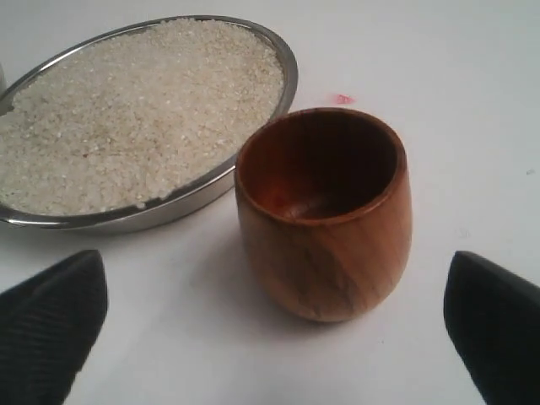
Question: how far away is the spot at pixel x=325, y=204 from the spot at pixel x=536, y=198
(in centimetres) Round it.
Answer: My estimate is 12 cm.

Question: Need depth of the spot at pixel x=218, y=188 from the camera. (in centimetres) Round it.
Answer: The camera is 24 cm from the spot at pixel x=218, y=188.

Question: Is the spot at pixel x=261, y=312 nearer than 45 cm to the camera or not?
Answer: Yes

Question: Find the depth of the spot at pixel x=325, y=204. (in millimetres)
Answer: It's 213 mm away.

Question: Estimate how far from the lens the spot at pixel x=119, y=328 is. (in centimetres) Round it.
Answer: It's roughly 21 cm from the lens.

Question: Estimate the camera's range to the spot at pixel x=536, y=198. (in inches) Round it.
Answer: Maybe 9 in.

